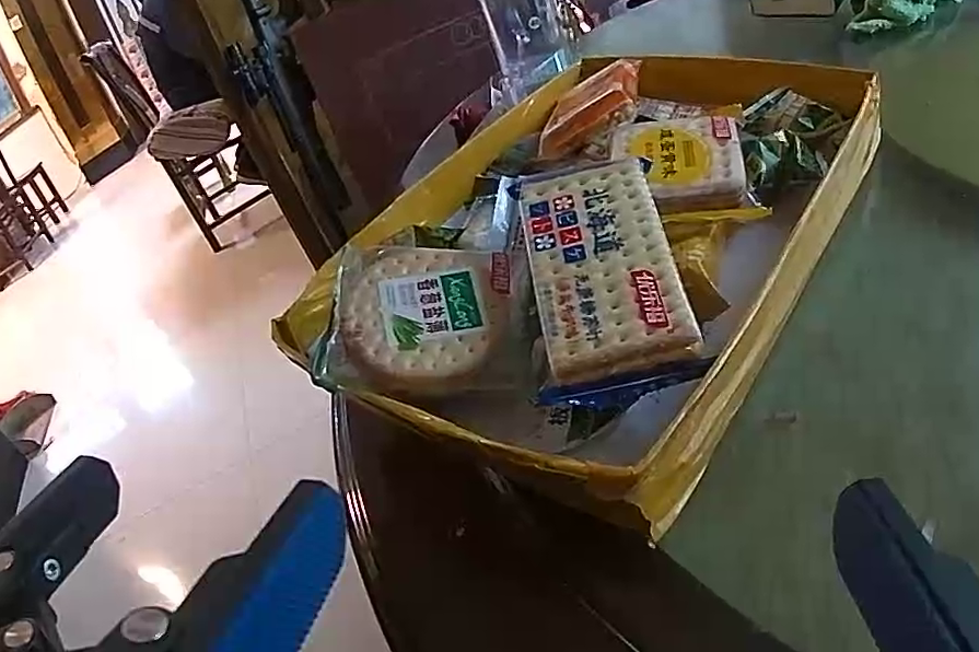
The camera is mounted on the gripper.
width of the rectangular cracker pack at [609, 266] in scene: 55 mm
farther from viewpoint the round cracker pack at [418, 315] vs the orange packet at [587, 109]: the orange packet
the rectangular cracker pack at [609, 266] to the orange packet at [587, 109] dist: 147 mm
the yellow tray at [768, 299] depth value: 250 mm
the round cracker pack at [418, 315] ↔ the yellow tray at [768, 299] distance: 142 mm
